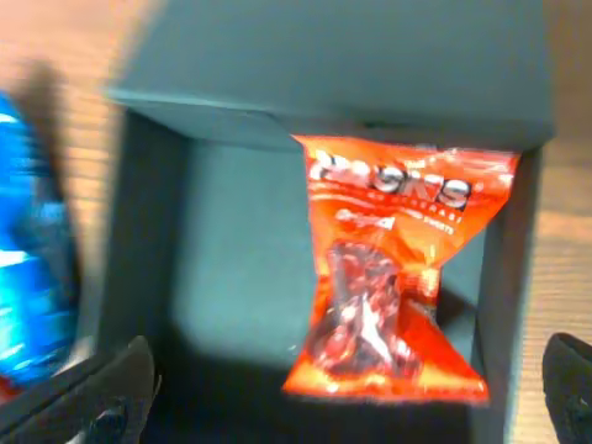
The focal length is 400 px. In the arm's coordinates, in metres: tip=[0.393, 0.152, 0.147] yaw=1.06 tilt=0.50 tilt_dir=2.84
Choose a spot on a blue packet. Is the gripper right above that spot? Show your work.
Blue packet: pixel (15, 246)
Where the gripper would land: (366, 302)
Error right in the image ≈ -0.212 m
Error up in the image ≈ 0.027 m
Image right, in the arm's axes = (cos(yaw), sin(yaw)) = (cos(1.06), sin(1.06)) = (0.489, 0.872)
Image up, in the arm's axes = (-sin(yaw), cos(yaw)) = (-0.872, 0.489)
Move = error right × image right + error up × image up = -0.212 × (0.489, 0.872) + 0.027 × (-0.872, 0.489) = (-0.127, -0.172) m
Target = tip + move = (0.393, 0.152) + (-0.127, -0.172) = (0.266, -0.020) m
Length of the move = √((-0.127)² + (-0.172)²) = 0.214 m
Lined up (within 0.02 m)? 0.214 ≥ 0.02, so no
